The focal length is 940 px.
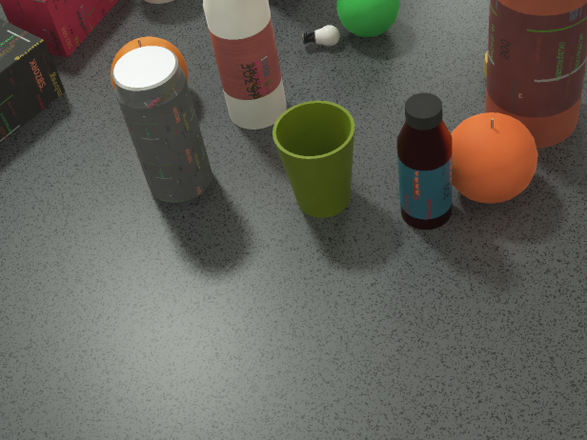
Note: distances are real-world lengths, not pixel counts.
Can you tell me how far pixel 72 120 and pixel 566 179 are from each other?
1.658ft

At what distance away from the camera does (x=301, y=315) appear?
2.613ft

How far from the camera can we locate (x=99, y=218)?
898 millimetres

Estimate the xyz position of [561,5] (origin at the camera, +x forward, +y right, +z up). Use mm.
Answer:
(762, 217, 174)

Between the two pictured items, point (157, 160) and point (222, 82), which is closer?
point (157, 160)

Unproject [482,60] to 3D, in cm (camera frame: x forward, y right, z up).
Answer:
(97.5, 19.6, 16.5)

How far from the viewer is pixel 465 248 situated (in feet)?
2.694

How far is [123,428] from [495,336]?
30.7cm

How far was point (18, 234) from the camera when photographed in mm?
898

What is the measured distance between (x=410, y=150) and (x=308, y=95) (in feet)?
0.750

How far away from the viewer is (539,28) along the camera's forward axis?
780mm

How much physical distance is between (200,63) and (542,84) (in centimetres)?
38.3

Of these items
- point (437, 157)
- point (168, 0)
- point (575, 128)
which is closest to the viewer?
point (437, 157)

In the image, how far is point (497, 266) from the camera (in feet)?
2.639

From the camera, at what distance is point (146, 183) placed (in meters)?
0.921

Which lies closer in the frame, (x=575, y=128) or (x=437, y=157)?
(x=437, y=157)

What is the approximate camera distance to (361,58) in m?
1.001
